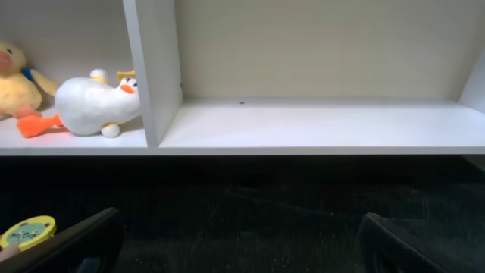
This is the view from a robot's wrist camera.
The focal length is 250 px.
Fingertips: closer than 200 mm to the white duck plush at pixel (96, 106)? Answer yes or no. Answer: No
